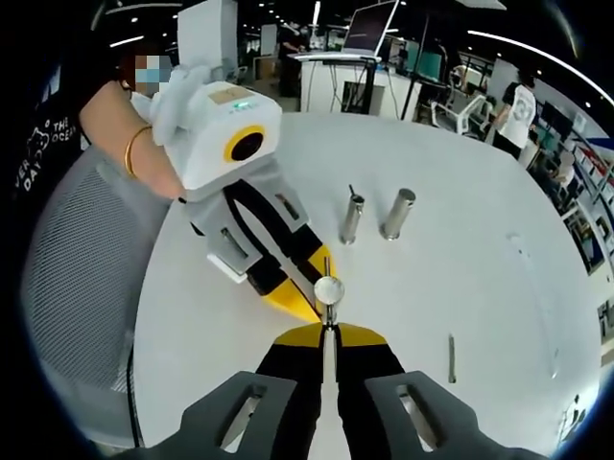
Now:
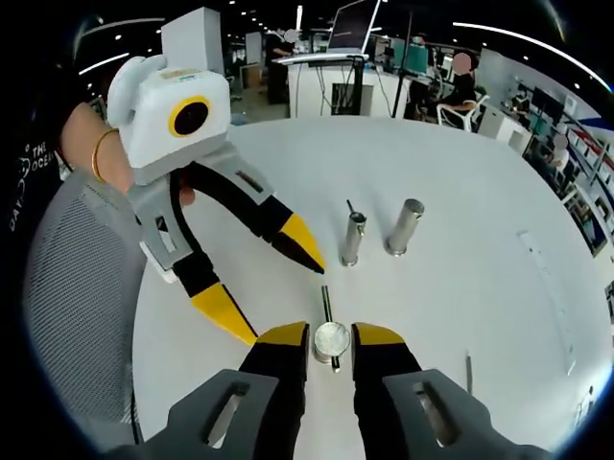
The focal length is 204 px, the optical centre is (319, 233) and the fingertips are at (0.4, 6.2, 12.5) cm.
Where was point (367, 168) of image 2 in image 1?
[371, 162]
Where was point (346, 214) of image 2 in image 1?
[348, 196]
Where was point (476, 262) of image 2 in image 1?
[462, 253]
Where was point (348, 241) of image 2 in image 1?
[348, 220]
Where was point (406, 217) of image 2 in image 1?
[400, 204]
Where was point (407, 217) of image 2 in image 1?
[400, 204]
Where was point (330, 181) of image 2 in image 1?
[336, 169]
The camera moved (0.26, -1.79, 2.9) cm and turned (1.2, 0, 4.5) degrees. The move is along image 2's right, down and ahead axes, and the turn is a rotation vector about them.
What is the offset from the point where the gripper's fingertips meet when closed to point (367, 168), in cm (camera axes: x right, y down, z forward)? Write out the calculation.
Same point in image 1: (371, 162)
Lens distortion: small
With the camera's turn undone = (371, 162) rotated by (-1.2, 0, -4.5) degrees = (365, 163)
Disparity in y = 163 − 168 = -5 px, too small to triangulate
Estimated depth ≈ 31.3 cm
Right of the camera ≈ 7.8 cm
Down from the camera ≈ -10.7 cm
Offset = (right, down, depth) − fingertips = (7.8, -10.7, 31.3) − (0.4, 6.2, 12.5) = (7.4, -16.9, 18.8) cm
Between the fingers? no
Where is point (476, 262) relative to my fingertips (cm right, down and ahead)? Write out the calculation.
Same point in image 1: (462, 253)
Lens distortion: too large to triangulate
Estimated depth ≈ 20.1 cm
Right of the camera ≈ 19.9 cm
Down from the camera ≈ 3.6 cm
Offset = (right, down, depth) − fingertips = (19.9, 3.6, 20.1) − (0.4, 6.2, 12.5) = (19.5, -2.6, 7.6) cm
Between the fingers? no
